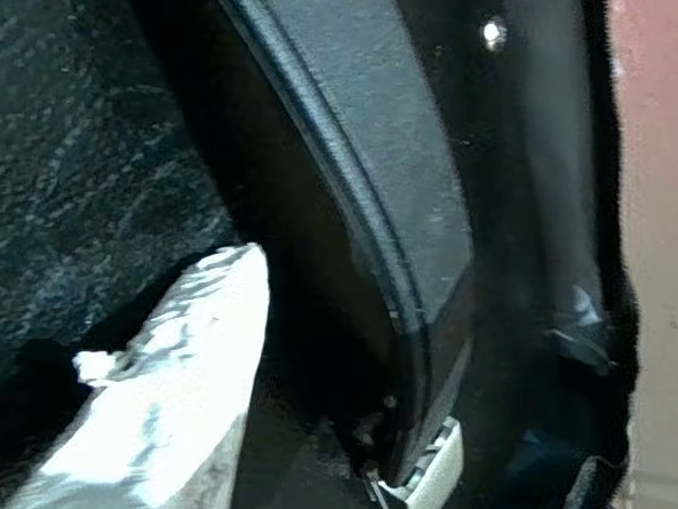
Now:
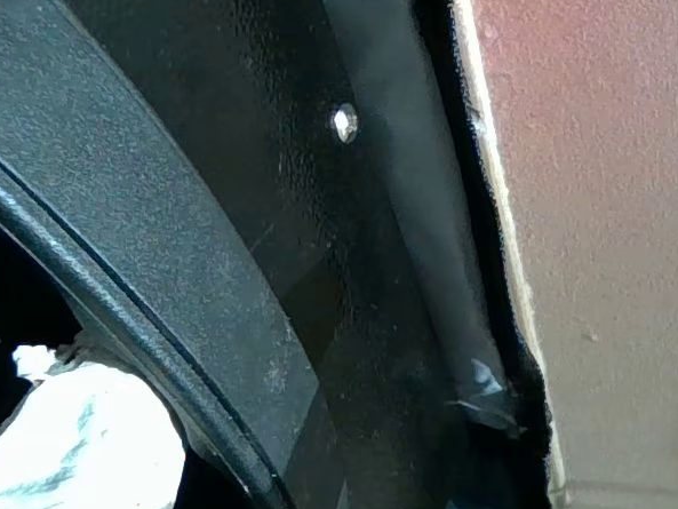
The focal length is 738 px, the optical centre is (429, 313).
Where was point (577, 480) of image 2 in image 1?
[645, 472]
